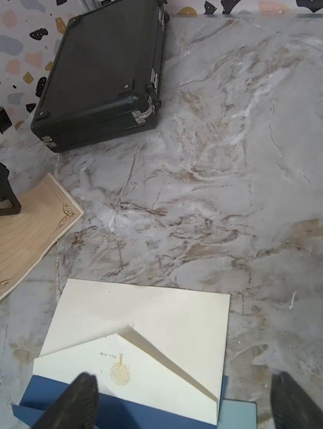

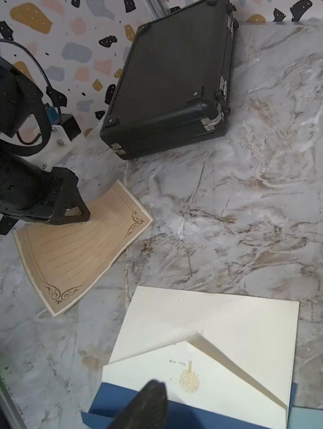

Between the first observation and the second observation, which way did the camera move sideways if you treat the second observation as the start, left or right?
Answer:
Right
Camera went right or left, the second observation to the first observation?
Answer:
Right
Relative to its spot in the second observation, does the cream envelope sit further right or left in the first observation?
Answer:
Left
